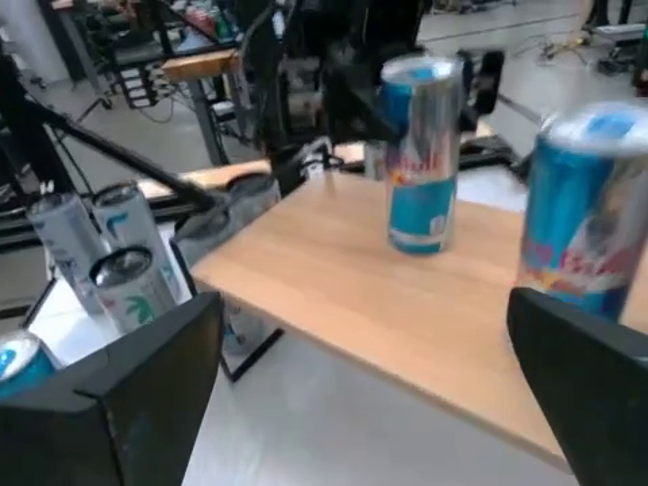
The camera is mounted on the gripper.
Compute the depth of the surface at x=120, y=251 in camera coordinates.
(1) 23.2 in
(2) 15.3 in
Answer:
(2)
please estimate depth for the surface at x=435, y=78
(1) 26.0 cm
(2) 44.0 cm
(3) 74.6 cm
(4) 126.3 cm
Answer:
(1)
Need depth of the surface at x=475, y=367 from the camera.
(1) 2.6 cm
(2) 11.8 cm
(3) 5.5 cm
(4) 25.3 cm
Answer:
(4)
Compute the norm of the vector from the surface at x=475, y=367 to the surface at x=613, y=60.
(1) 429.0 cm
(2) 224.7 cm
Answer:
(1)
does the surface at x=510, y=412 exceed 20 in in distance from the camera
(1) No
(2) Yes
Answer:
(1)
